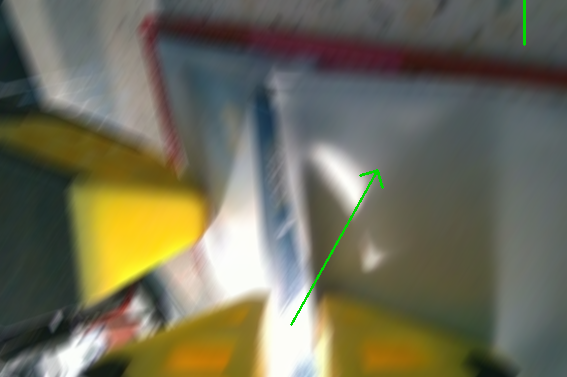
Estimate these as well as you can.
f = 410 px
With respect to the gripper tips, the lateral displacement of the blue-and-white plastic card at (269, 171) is 5 millimetres left.
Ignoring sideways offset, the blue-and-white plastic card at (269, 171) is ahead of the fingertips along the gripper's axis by 19 millimetres.
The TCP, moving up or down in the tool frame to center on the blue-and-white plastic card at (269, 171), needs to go 27 millimetres up.
